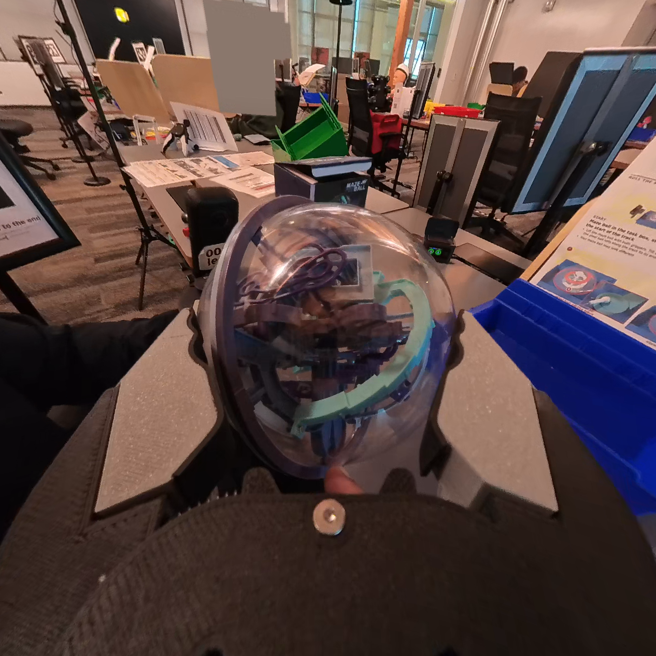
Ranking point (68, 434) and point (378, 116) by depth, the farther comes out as point (378, 116).
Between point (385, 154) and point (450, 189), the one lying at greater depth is point (385, 154).
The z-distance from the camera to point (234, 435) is 32.7 centimeters.
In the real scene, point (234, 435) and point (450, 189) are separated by 102.1 centimeters, point to point.
